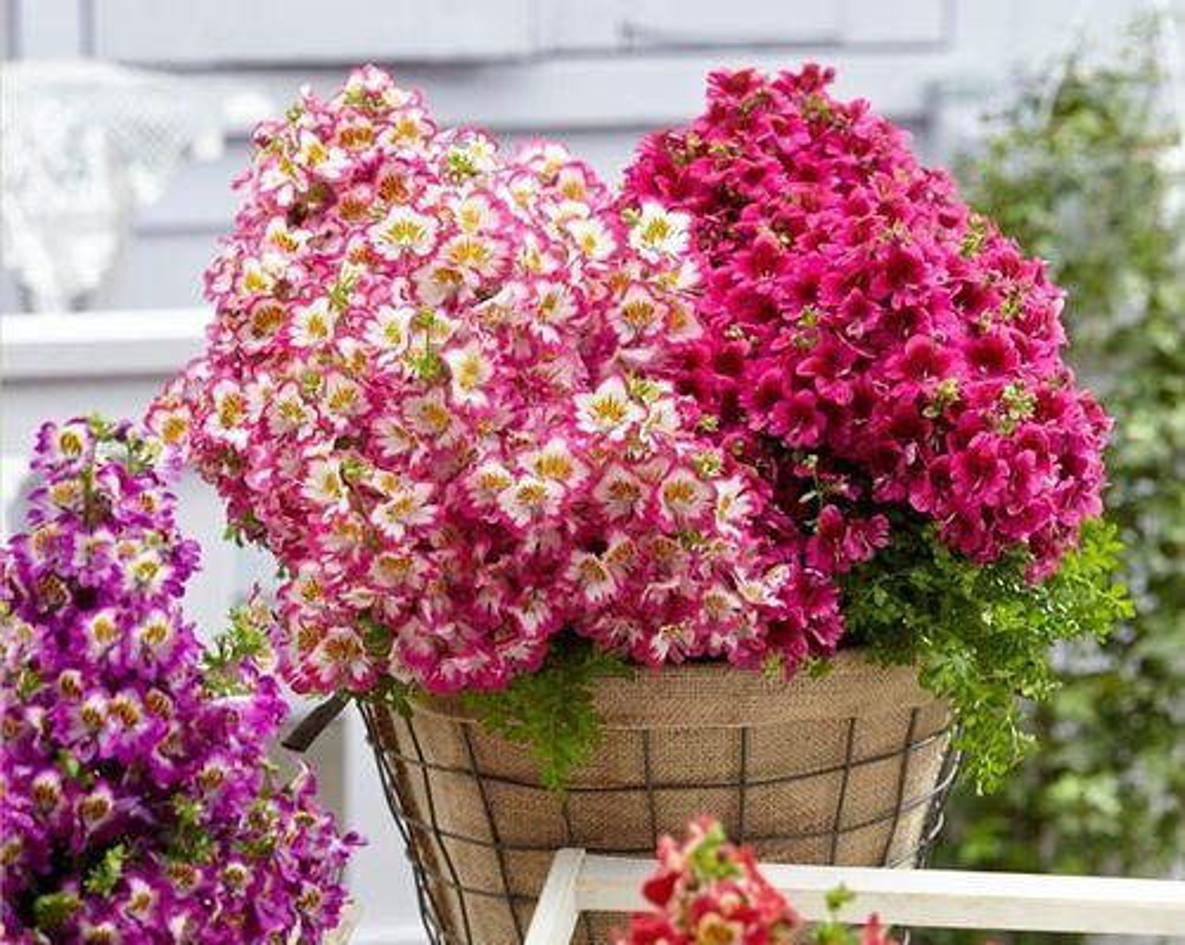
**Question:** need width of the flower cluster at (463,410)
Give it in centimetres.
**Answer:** approx. 33.6 centimetres

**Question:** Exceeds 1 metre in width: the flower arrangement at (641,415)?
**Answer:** no

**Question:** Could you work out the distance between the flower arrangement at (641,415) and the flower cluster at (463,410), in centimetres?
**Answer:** approx. 8.8 centimetres

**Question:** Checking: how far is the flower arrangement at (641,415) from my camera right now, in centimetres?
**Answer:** approx. 177.0 centimetres

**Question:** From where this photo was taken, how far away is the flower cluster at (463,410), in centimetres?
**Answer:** approx. 177.1 centimetres

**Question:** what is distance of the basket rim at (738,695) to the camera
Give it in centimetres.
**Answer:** approx. 188.2 centimetres

